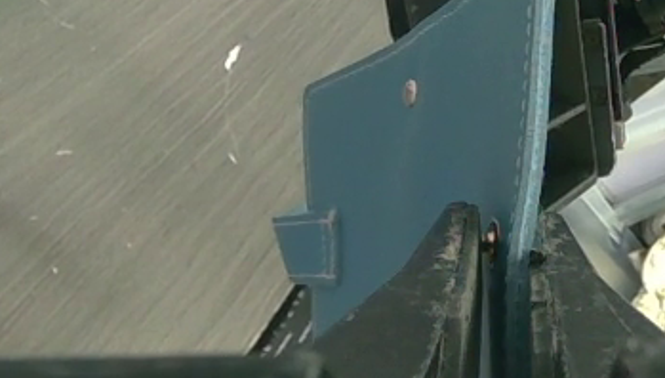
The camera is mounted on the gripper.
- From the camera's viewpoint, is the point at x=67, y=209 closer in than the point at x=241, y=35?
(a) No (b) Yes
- (b) Yes
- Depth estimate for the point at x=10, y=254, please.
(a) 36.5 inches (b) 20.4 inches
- (b) 20.4 inches
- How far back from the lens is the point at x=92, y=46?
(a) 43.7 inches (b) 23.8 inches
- (b) 23.8 inches
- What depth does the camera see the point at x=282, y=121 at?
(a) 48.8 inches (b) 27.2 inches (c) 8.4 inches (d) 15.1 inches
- (b) 27.2 inches
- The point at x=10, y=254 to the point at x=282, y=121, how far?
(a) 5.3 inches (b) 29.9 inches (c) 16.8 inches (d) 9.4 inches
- (d) 9.4 inches
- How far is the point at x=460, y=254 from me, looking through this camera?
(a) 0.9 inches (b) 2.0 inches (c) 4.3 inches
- (c) 4.3 inches
